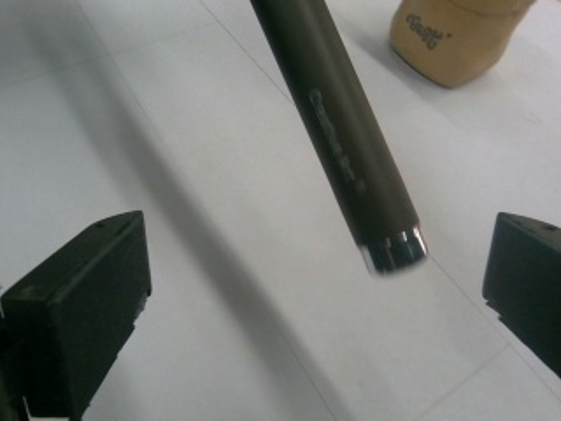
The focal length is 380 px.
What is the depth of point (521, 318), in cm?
8.2
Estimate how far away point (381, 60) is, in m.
0.300
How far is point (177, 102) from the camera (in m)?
0.262
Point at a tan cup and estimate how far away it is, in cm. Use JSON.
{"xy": [451, 34], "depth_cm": 25.2}
